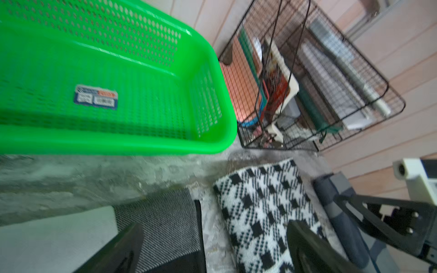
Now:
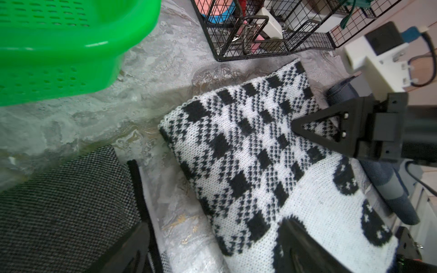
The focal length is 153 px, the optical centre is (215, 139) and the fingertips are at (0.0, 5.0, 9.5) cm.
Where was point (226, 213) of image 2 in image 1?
[248, 246]
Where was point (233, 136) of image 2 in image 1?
[254, 197]
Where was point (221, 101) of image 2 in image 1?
[248, 174]
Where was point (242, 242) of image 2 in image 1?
[256, 269]
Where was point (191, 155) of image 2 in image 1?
[230, 204]
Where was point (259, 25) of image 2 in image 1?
[272, 135]
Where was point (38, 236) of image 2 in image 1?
[153, 230]
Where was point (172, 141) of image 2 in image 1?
[221, 194]
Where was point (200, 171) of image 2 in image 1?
[234, 215]
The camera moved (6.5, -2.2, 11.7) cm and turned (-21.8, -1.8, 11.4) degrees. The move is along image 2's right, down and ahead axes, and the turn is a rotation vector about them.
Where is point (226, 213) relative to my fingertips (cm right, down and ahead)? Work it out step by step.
In image 1: (248, 246)
Lens distortion: small, but non-square pixels can throw off triangulation
Depth by eye ~ 14.8 cm
Right of the camera ~ 1.1 cm
Down from the camera ~ 6.7 cm
Offset = (right, down, depth) - fingertips = (1.1, 6.7, 14.8) - (0.0, 5.0, 9.5) = (1.1, 1.7, 5.3) cm
Between the fingers? no
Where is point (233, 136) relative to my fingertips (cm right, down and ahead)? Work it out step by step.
In image 1: (254, 197)
Lens distortion: small
With the camera's turn undone = (254, 197) rotated by (21.8, 1.8, -11.4) degrees = (261, 128)
Disparity in x = 261 - 233 = 28 px
Pixels from centre = 261 - 215 = 46 px
Depth = (focal length * move right - pixels from centre * move ahead) / disparity = (153 * 6.5 - 46 * 11.7) / 28 = (994.5 - 538.2) / 28 = 456.3 / 28 = 16.3 cm
Right of the camera = (x - centre x) * depth / focal length = (233 - 215) * 16.3 / 153 = 1.9 cm
Down from the camera = (y - centre y) * depth / focal length = (136 - 139) * 16.3 / 153 = -0.3 cm
Offset = (right, down, depth) - fingertips = (1.9, -0.3, 16.3) - (0.0, 5.0, 9.5) = (1.9, -5.3, 6.8) cm
Between the fingers? no
